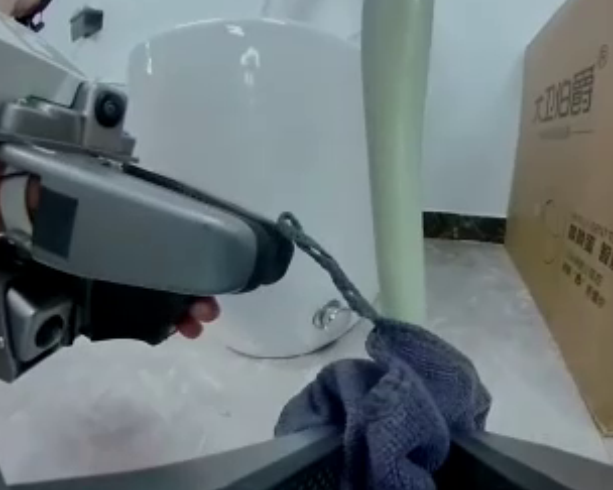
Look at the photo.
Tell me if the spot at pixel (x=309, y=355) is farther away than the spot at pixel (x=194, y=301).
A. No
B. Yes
B. Yes

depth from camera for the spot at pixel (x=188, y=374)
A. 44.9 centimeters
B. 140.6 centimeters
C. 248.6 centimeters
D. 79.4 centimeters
A. 44.9 centimeters

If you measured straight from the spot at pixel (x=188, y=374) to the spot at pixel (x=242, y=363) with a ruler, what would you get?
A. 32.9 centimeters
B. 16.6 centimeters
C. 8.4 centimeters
C. 8.4 centimeters

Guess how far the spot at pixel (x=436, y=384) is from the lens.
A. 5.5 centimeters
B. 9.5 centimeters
B. 9.5 centimeters

